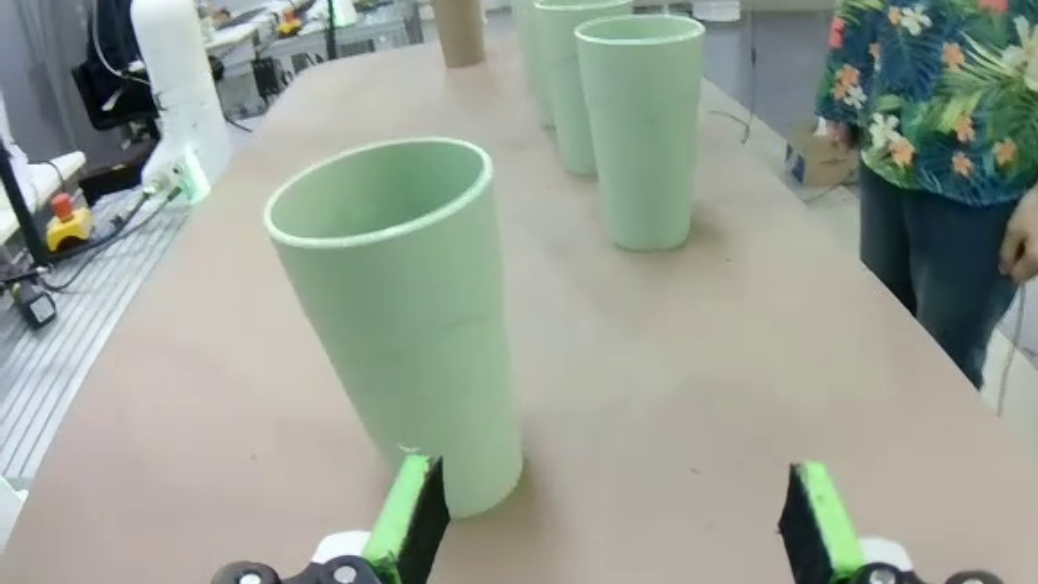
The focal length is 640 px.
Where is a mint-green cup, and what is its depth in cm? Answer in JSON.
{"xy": [640, 61], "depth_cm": 39.1}
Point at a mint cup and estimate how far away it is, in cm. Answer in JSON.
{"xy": [411, 352], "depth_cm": 22.8}
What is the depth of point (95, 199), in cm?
209.8
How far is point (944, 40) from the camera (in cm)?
55.1
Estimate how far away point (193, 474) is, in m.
0.325
